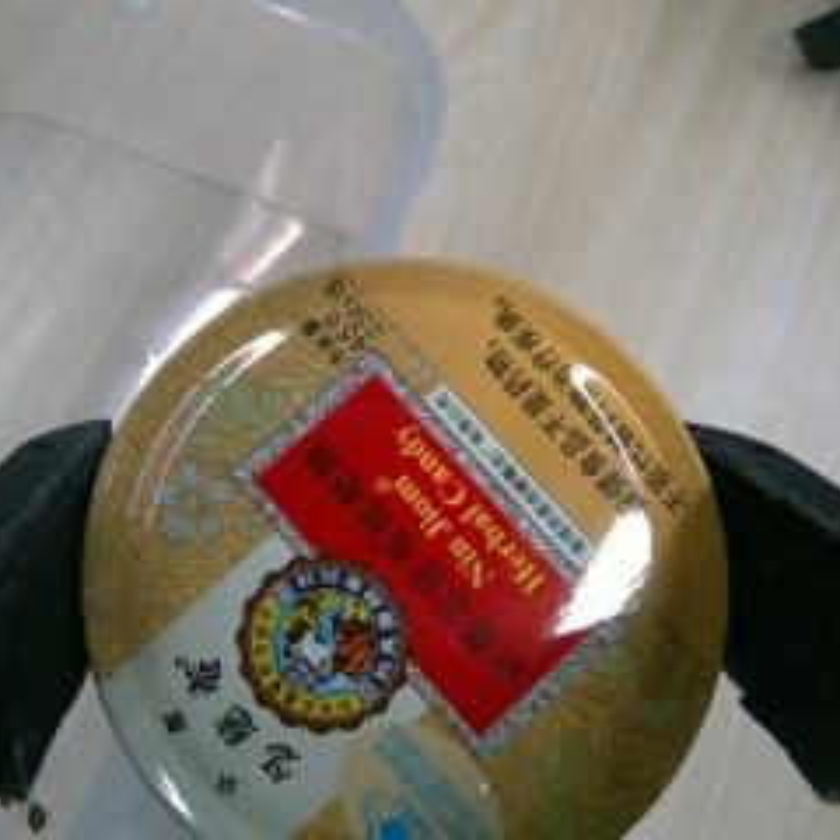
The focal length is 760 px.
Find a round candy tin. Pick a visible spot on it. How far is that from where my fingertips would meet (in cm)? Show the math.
Where the fingertips would meet: pixel (387, 470), depth ~ 11.4 cm
Round candy tin: pixel (407, 544), depth ~ 7.9 cm
Forward = object depth - fingertip depth = 7.9 - 11.4 = -3.5 cm
Right of the fingertips ~ -0.1 cm
Down from the fingertips ~ 0.5 cm
Total distance = sqrt(forward**2 + right**2 + down**2) = sqrt((-3.5)**2 + (-0.1)**2 + 0.5**2) = 3.5 cm
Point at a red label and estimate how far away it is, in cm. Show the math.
Position in the image: (369, 488)
Edge pixels: (319, 425), (540, 678)
Span in the image = sqrt((540 - 319)**2 + (678 - 425)**2) = 336 px
Physical span ~ 3.4 cm
Distance = focal length * physical span / span in the image = 760 * 3.4 / 336 = 7.7 cm
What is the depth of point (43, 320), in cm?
26.4
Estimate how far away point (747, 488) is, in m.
0.083
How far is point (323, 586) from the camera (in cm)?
7.8
